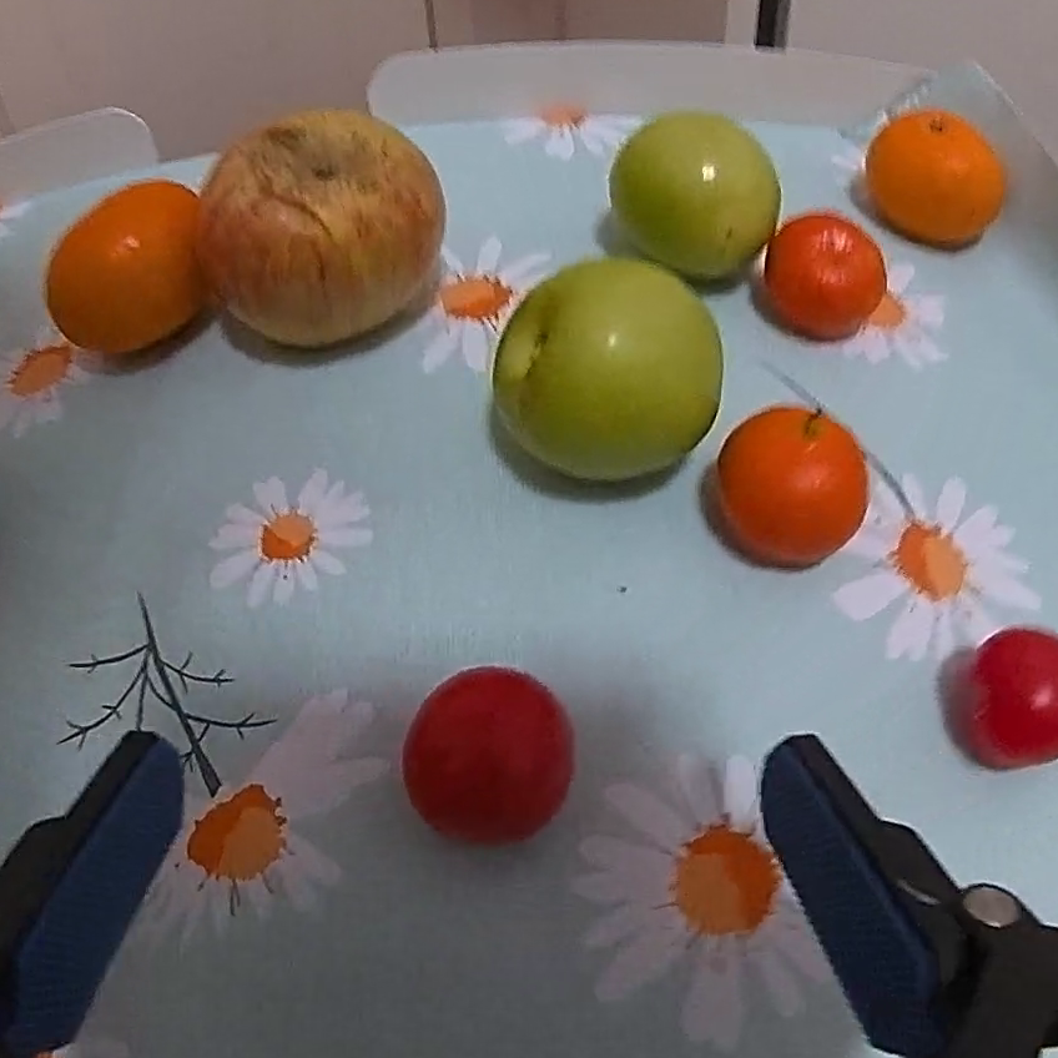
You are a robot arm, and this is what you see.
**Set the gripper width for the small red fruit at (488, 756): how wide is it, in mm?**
30 mm or so.

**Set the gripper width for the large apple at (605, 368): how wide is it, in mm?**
51 mm or so.

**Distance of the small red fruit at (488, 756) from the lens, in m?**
Maybe 0.125 m.

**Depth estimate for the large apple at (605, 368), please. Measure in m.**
It's roughly 0.152 m from the lens.

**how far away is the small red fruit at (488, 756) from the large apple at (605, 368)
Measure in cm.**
It's about 8.0 cm.

